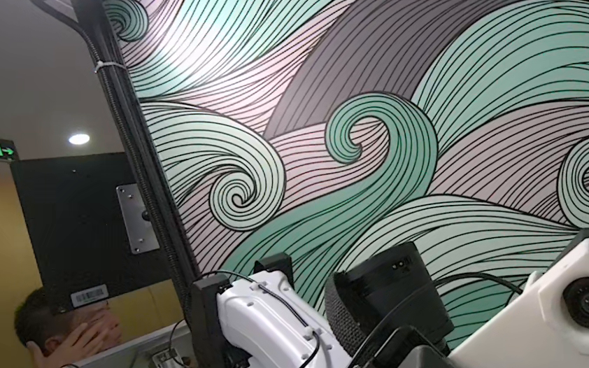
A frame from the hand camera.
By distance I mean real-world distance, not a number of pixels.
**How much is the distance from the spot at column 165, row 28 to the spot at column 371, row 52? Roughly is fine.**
12 inches.

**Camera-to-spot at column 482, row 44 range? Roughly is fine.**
26 inches.

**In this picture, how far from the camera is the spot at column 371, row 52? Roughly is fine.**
28 inches.

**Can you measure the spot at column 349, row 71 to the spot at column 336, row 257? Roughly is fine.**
10 inches.

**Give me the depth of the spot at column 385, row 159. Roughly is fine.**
28 inches.

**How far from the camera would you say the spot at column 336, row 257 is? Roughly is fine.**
29 inches.

